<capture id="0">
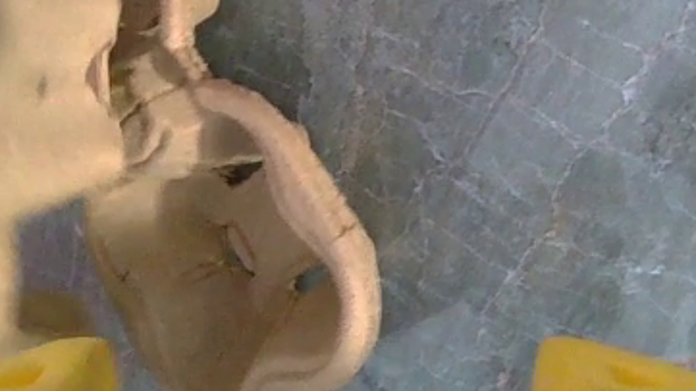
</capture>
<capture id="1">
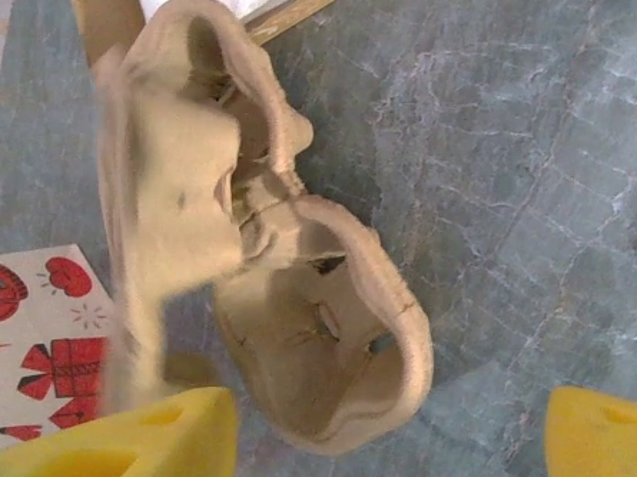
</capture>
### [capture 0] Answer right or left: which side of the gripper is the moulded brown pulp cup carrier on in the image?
left

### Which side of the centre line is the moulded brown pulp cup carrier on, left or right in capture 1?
left

